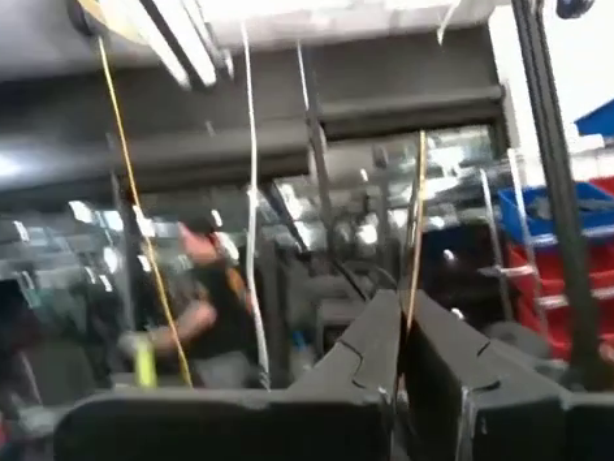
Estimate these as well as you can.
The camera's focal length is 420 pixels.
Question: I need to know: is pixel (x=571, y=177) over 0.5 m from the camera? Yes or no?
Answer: yes

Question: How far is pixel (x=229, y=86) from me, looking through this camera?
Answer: approx. 3.36 m

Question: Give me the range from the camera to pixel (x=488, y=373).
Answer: approx. 0.06 m

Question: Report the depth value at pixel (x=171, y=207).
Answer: approx. 3.54 m

